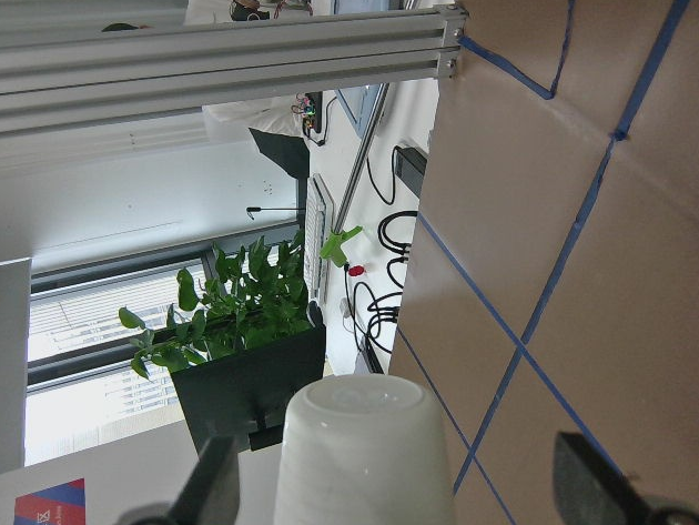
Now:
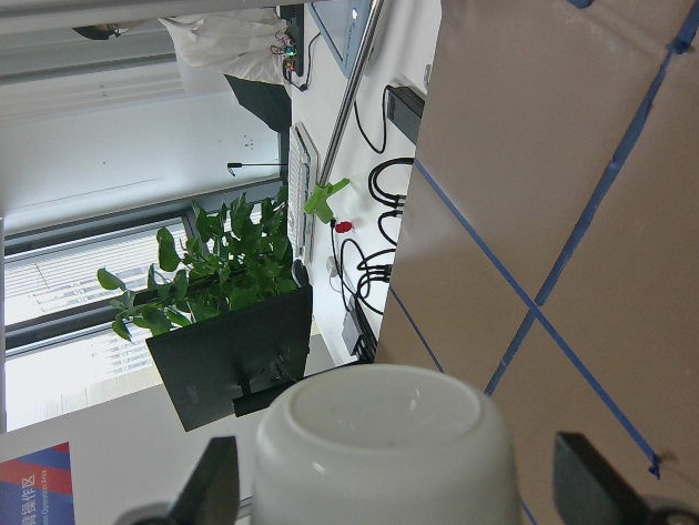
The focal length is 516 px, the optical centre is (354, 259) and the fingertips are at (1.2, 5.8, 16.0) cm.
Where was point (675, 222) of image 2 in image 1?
[625, 274]
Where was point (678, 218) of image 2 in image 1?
[628, 270]
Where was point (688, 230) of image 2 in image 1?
[636, 280]
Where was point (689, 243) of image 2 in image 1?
[637, 291]
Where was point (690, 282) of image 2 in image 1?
[641, 324]
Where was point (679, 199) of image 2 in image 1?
[627, 255]
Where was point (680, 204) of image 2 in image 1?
[628, 259]
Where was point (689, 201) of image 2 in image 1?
[635, 257]
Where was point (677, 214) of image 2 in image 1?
[626, 267]
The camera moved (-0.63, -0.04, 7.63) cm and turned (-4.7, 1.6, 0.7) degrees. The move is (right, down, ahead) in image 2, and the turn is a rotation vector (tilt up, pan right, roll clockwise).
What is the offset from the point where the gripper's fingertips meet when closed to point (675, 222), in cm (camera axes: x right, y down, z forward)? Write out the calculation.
Match in image 1: (625, 274)
Lens distortion: small
Corrected for the turn = (625, 274) rotated by (4.7, -1.6, -0.7) degrees = (607, 229)
Shift in x = 607 − 675 = -68 px
Pixels from centre = 607 − 354 = 253 px
Depth = (focal length × move right − pixels from centre × move ahead) / shift = (516 × (-0.63) − 253 × 7.63) / (-68) = (-325.08 − 1930.39) / (-68) = -2255.47 / (-68) = 33.2 cm
Right of the camera = (x − centre x) × depth / focal length = (675 − 354) × 33.2 / 516 = 20.7 cm
Down from the camera = (y − centre y) × depth / focal length = (222 − 259) × 33.2 / 516 = -2.4 cm
Offset = (right, down, depth) − fingertips = (20.7, -2.4, 33.2) − (1.2, 5.8, 16.0) = (19.5, -8.2, 17.2) cm
Would closing now pinch that exact spot? no
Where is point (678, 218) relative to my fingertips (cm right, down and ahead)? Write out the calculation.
Match in image 1: (628, 270)
Lens distortion: small
Corrected for the turn = (628, 270) rotated by (4.7, -1.6, -0.7) degrees = (610, 225)
Shift in x = 610 − 678 = -68 px
Pixels from centre = 610 − 354 = 256 px
Depth = (focal length × move right − pixels from centre × move ahead) / shift = (516 × (-0.63) − 256 × 7.63) / (-68) = (-325.08 − 1953.28) / (-68) = -2278.36 / (-68) = 33.5 cm
Right of the camera = (x − centre x) × depth / focal length = (678 − 354) × 33.5 / 516 = 21.0 cm
Down from the camera = (y − centre y) × depth / focal length = (218 − 259) × 33.5 / 516 = -2.7 cm
Offset = (right, down, depth) − fingertips = (21.0, -2.7, 33.5) − (1.2, 5.8, 16.0) = (19.8, -8.5, 17.5) cm
Would closing now pinch that exact spot? no
